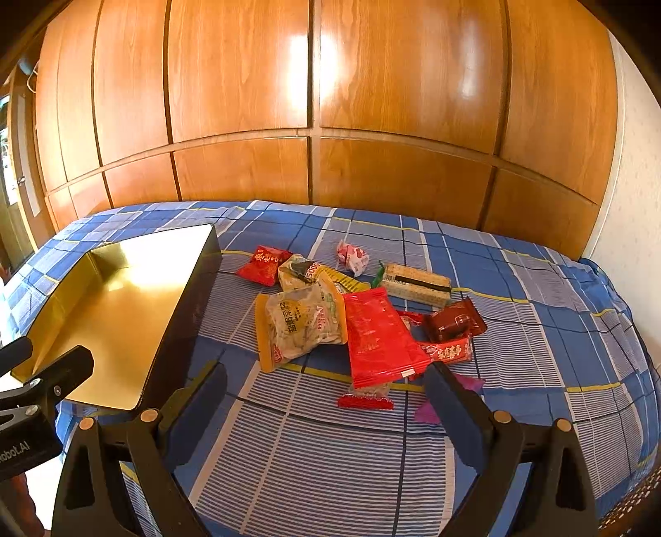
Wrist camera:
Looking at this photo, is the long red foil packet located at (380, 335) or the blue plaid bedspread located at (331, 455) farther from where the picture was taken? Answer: the long red foil packet
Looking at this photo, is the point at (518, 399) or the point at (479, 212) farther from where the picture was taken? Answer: the point at (479, 212)
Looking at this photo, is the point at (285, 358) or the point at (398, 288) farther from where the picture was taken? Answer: the point at (398, 288)
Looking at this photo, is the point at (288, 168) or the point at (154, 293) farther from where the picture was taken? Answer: the point at (288, 168)
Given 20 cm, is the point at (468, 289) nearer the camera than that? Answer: no
